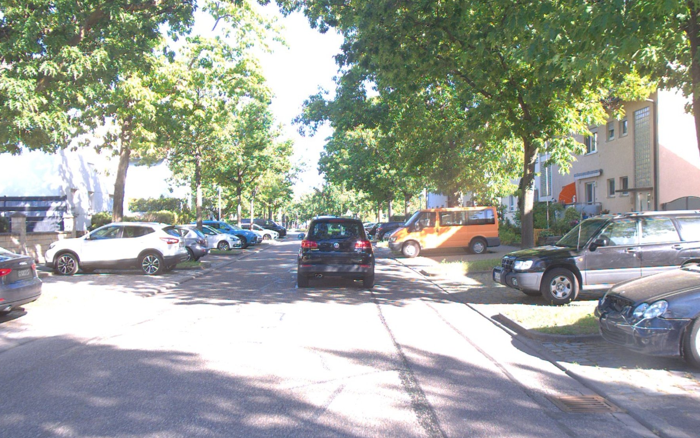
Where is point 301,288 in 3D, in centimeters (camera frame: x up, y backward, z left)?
(-150, -1435, 110)

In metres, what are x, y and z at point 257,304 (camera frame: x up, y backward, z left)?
(-1.53, -11.98, 1.74)

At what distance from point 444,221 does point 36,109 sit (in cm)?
1831

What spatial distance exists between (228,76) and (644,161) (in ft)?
62.8

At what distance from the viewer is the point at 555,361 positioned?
7.19 metres

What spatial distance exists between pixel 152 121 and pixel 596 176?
895 inches

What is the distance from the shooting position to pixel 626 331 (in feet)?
23.2

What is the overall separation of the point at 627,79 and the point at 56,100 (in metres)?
11.6

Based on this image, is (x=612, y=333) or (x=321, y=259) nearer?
(x=612, y=333)

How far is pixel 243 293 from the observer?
554 inches

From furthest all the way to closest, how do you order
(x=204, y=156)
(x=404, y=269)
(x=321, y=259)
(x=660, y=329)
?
(x=204, y=156)
(x=404, y=269)
(x=321, y=259)
(x=660, y=329)

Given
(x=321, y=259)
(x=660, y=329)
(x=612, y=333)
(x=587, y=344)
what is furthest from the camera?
(x=321, y=259)

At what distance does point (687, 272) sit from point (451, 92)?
2197 centimetres

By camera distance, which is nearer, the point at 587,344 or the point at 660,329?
the point at 660,329

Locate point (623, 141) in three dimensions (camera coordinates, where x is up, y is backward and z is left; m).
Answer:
(3.60, -30.68, -13.32)

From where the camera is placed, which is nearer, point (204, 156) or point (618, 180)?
point (618, 180)

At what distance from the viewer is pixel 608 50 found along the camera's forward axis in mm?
8839

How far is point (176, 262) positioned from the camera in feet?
70.2

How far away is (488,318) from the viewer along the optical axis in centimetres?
1020

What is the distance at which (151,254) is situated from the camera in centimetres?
2013

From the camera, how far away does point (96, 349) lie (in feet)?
26.7

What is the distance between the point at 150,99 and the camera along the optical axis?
23.0 meters

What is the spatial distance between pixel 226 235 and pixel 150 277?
16.4 meters
